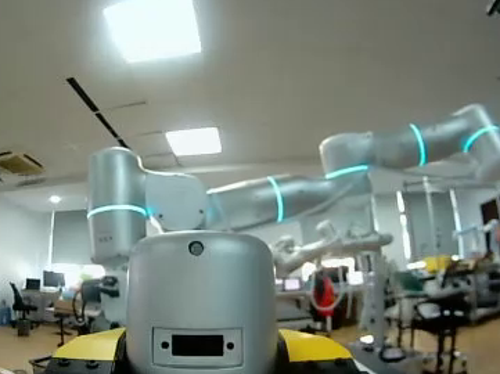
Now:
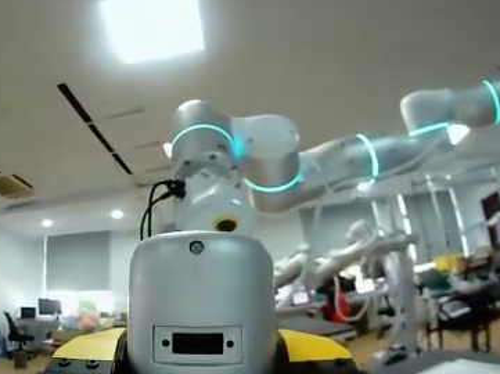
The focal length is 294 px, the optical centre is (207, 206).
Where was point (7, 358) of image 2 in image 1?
[11, 326]
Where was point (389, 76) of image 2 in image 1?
[384, 80]
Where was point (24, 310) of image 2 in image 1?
[29, 282]
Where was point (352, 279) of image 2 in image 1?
[344, 270]
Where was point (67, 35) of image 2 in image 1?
[74, 36]
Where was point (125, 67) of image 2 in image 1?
[128, 65]
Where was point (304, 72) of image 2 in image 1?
[298, 73]
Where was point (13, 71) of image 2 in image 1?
[25, 65]
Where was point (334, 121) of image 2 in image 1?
[329, 118]
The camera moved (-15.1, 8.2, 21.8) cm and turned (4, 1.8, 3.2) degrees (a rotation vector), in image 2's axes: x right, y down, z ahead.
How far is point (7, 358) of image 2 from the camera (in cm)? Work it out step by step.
In image 1: (11, 326)
Lens distortion: too large to triangulate
Depth ≈ 361.0 cm
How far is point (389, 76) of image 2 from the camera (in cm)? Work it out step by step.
In image 1: (384, 80)
Lens distortion: too large to triangulate
Depth ≈ 220.6 cm
